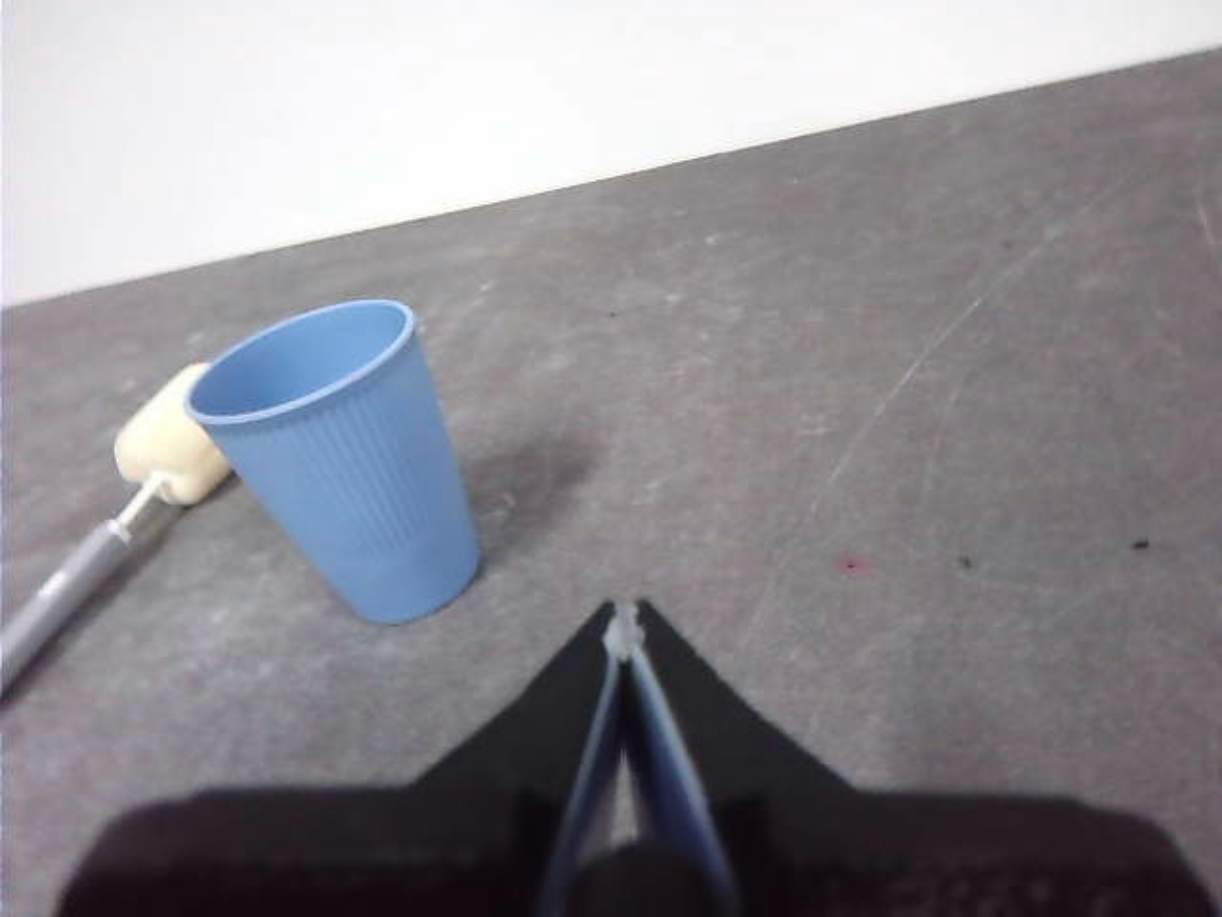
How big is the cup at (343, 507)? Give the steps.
Real span ≈ 12.2 cm
Edge pixels: (288, 320), (377, 622)
Span in pixels = sqrt((377 - 288)^2 + (622 - 320)^2) = 315 px
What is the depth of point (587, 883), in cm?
8.0
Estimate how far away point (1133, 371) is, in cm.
34.5
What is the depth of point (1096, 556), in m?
0.274
